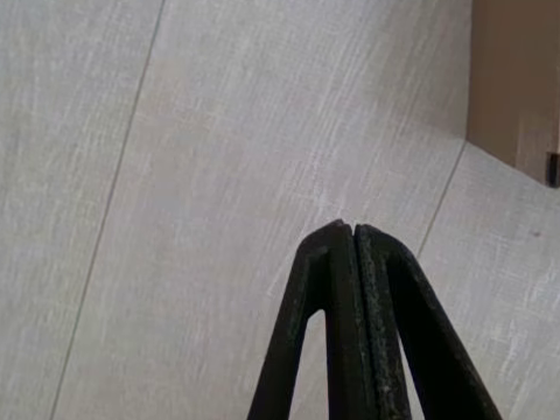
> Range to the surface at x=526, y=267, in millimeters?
515 millimeters or so.
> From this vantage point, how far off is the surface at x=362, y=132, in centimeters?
48.0 centimeters or so.
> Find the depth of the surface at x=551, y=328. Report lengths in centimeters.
The camera is 52.9 centimeters from the surface at x=551, y=328.
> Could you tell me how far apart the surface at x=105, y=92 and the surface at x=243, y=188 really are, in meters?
They're about 0.100 meters apart.
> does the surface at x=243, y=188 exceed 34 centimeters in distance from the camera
yes
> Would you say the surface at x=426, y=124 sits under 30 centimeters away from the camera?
no
